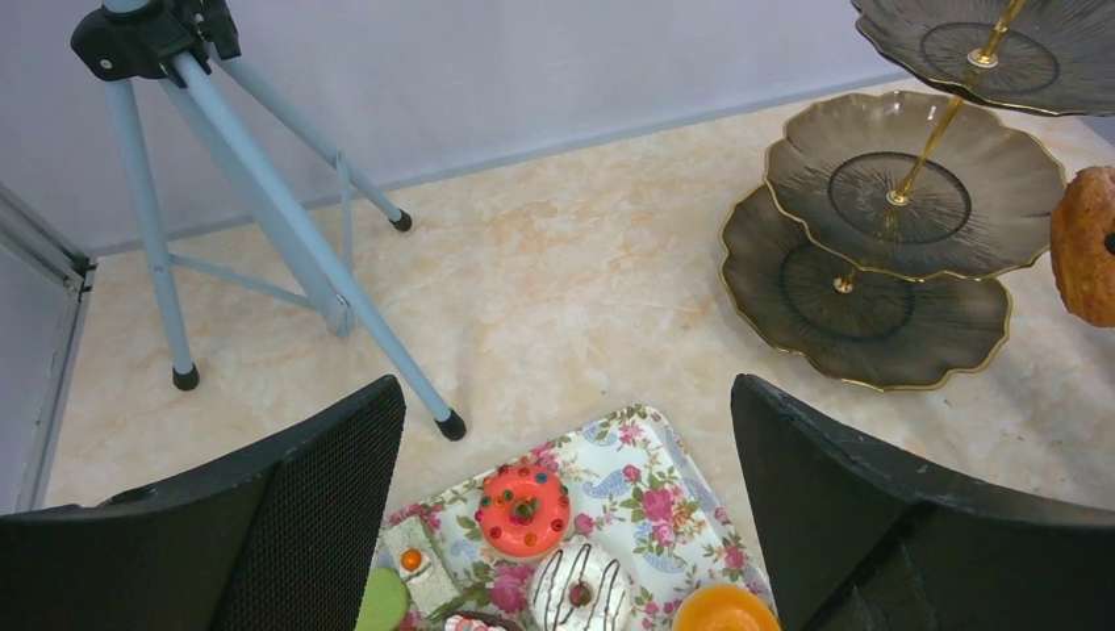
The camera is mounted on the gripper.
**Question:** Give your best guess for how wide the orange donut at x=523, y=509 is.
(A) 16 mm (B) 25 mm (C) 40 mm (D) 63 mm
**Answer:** D

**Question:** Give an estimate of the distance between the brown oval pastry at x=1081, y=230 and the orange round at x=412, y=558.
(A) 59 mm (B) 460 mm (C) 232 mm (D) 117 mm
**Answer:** B

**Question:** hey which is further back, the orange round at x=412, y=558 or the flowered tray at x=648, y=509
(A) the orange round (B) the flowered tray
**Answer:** B

